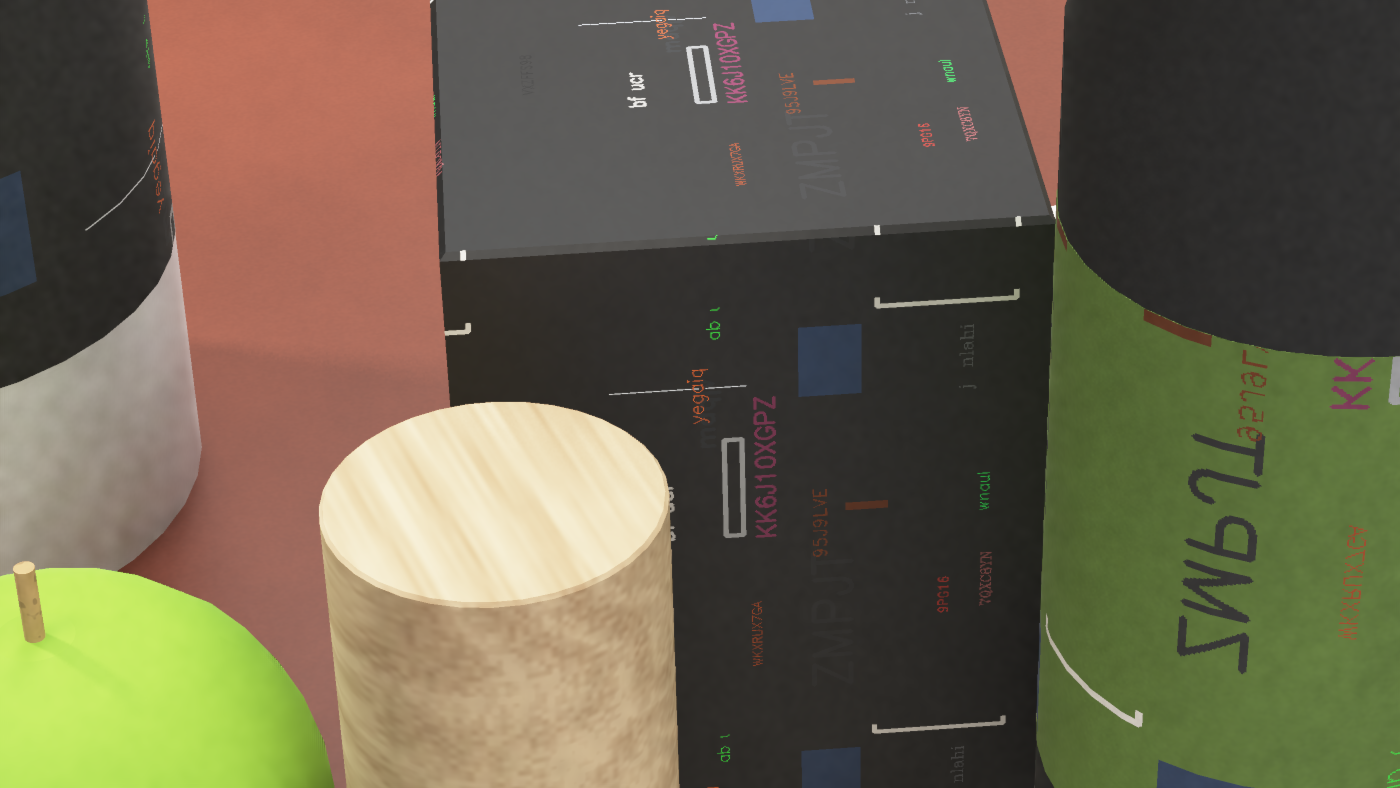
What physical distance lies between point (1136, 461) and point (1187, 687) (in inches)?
1.12

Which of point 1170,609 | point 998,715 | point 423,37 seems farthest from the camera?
point 423,37

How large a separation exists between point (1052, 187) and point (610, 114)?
0.188 m

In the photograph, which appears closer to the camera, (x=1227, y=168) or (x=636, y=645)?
(x=1227, y=168)

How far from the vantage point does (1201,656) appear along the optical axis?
1.285 feet

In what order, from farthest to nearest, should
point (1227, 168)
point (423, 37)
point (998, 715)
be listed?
point (423, 37) > point (998, 715) > point (1227, 168)

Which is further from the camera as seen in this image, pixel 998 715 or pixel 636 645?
pixel 998 715

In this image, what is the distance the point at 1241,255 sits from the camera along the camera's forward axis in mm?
362

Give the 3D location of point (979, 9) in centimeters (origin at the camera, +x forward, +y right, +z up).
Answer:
(46.7, 3.7, 5.1)

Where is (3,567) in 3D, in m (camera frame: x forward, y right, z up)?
(0.517, -0.102, -0.025)

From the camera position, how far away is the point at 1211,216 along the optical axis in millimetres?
362

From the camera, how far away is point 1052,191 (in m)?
0.618

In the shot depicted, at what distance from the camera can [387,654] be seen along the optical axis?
0.389 metres

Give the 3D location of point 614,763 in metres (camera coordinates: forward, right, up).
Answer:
(0.399, -0.010, -0.042)

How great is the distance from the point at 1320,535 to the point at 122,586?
14.7 centimetres

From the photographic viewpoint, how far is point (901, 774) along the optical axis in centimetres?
46.9

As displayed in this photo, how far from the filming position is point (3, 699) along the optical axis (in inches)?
16.21

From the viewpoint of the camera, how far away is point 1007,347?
1.418 ft

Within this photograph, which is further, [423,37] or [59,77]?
[423,37]

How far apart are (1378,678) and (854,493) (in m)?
0.079

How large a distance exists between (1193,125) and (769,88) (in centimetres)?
10.2

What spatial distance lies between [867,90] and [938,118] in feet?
0.037

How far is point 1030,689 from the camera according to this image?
463mm
